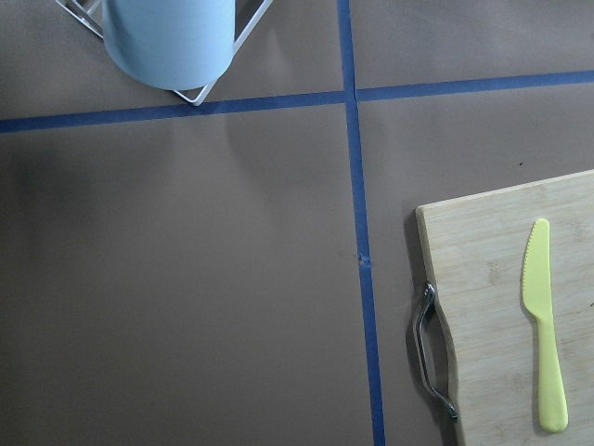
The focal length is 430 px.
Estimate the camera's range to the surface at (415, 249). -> 0.354 metres
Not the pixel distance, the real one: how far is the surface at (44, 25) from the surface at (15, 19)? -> 0.023 metres
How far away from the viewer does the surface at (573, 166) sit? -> 0.357 metres
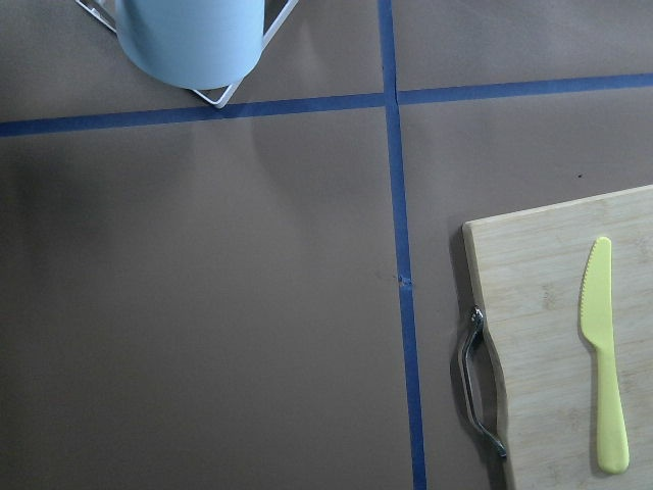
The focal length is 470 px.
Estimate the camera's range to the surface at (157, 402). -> 0.344 metres
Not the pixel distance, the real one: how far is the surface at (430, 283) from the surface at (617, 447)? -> 0.181 metres
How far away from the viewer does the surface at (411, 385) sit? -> 0.353 metres
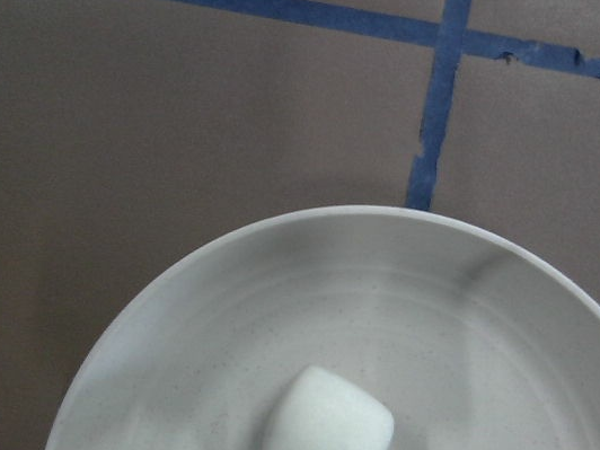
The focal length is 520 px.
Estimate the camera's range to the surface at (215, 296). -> 0.174 metres
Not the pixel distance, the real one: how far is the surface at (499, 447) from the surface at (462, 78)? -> 0.131 metres
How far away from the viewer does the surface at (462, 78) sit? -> 0.195 metres
